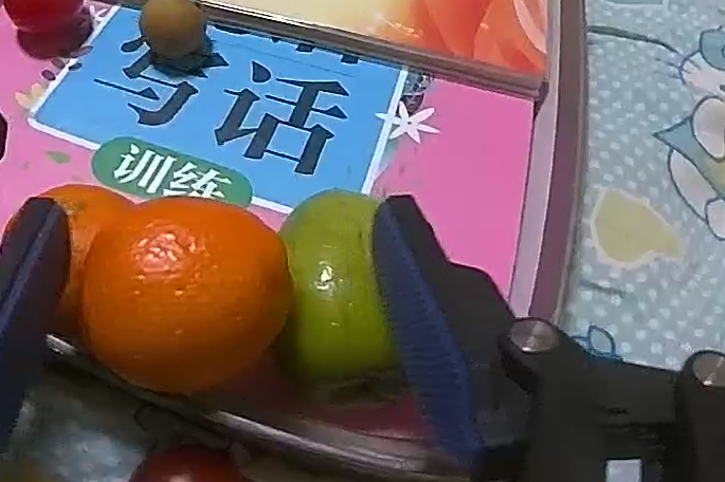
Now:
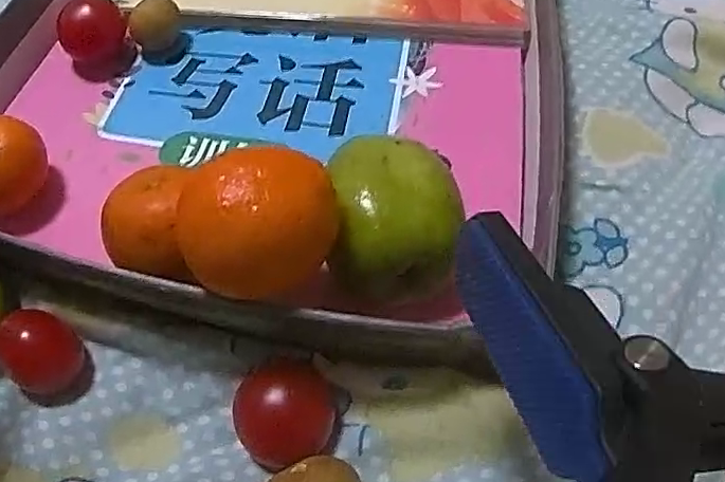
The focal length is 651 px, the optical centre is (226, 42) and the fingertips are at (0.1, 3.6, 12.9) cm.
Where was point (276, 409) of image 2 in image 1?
out of view
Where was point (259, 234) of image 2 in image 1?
[180, 324]
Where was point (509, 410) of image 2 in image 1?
out of view
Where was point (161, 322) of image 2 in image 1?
[59, 370]
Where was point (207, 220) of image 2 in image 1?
[118, 294]
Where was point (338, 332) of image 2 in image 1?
[264, 439]
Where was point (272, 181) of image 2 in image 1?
[207, 255]
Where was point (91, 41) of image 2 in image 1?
[40, 9]
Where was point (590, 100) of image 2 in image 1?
[604, 179]
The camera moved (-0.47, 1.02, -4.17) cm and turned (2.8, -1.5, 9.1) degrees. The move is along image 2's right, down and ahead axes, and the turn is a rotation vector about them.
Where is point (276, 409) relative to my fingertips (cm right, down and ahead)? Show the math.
In image 1: out of view, so can't triangulate
Depth ≈ 15.4 cm
Right of the camera ≈ 1.4 cm
Down from the camera ≈ 9.8 cm
From the fingertips = (right, down, depth) − fingertips = (1.4, 9.8, 15.4) − (0.1, 3.6, 12.9) = (1.3, 6.2, 2.5) cm
Between the fingers? no
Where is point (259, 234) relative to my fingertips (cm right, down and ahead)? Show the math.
In image 1: (180, 324)
Lens distortion: significant, but it mostly cancels in the depth
With the camera's turn undone = (180, 324) rotated by (-2.8, 1.5, -9.1) degrees = (245, 365)
Disparity in y = 365 − 234 = 131 px
Pixels from centre = 365 − 42 = 323 px
Depth = (focal length × move down − pixels from centre × move ahead) ÷ disparity = (651 × 1.02 − 323 × (-4.17)) ÷ 131 = (664.02 − (-1346.91)) ÷ 131 = 2010.93 ÷ 131 = 15.4 cm
Right of the camera ≈ 0.8 cm
Down from the camera ≈ 4.7 cm
From the fingertips = (right, down, depth) − fingertips = (0.8, 4.7, 15.4) − (0.1, 3.6, 12.9) = (0.7, 1.1, 2.5) cm
Between the fingers? no
